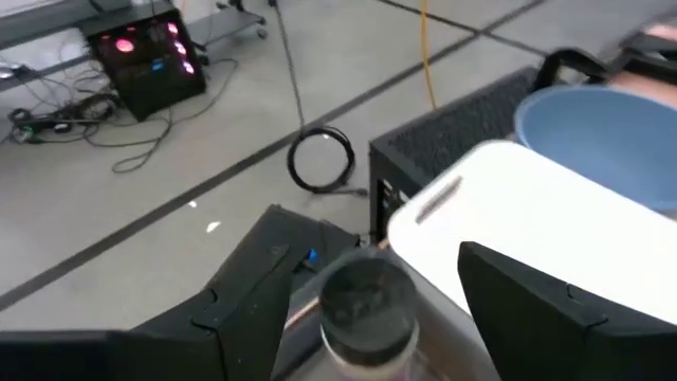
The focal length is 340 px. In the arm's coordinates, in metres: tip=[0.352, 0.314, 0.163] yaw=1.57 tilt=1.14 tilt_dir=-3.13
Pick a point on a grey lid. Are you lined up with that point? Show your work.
Grey lid: at (365, 304)
Going straight down, the gripper lands at: (371, 319)
Gap right in the image ≈ -0.002 m
Gap up in the image ≈ 0.007 m
Image right, in the arm's axes = (cos(yaw), sin(yaw)) = (cos(1.57), sin(1.57)) = (0.001, 1.000)
Image up, in the arm's axes = (-sin(yaw), cos(yaw)) = (-1.000, 0.001)
Move = gap right × image right + gap up × image up = -0.002 × (0.001, 1.000) + 0.007 × (-1.000, 0.001) = (-0.007, -0.002) m
New position = tip + move = (0.352, 0.314) + (-0.007, -0.002) = (0.345, 0.312) m
Length of the move = √((-0.007)² + (-0.002)²) = 0.007 m
Lined up (within 0.02 m)? 0.007 < 0.02, so yes
